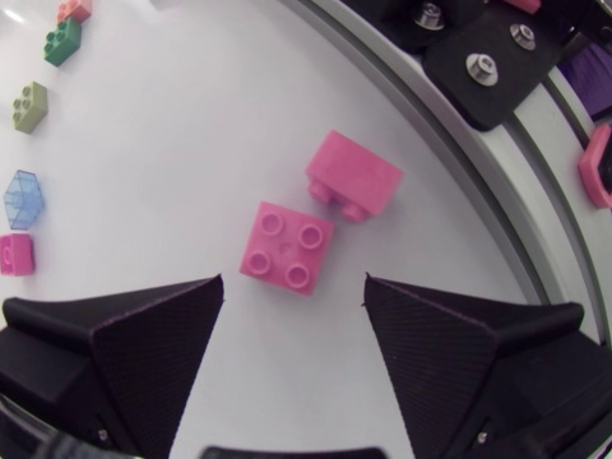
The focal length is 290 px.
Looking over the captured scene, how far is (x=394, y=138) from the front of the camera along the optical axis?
0.429ft

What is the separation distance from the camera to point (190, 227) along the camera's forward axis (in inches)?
5.38

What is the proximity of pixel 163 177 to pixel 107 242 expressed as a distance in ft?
0.178

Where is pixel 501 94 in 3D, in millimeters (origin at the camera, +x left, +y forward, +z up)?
(-75, 82, 49)

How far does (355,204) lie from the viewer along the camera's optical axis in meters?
0.116

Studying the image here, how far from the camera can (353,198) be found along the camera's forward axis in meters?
0.114

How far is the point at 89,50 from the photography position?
14.6cm

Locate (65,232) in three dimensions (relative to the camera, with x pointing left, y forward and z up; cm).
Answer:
(15.9, 14.3, -0.6)

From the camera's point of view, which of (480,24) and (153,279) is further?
(153,279)

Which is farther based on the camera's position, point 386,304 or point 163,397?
point 386,304

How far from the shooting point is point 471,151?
100 millimetres

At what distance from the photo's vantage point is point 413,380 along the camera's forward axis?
0.070 m

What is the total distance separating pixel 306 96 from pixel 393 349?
4.71 inches

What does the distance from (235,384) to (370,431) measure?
0.258ft

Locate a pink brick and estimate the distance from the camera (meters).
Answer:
[287, 249], 0.119 meters

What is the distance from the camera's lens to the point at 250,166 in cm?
13.5

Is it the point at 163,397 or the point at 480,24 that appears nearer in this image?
the point at 163,397

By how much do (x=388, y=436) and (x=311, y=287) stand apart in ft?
0.343
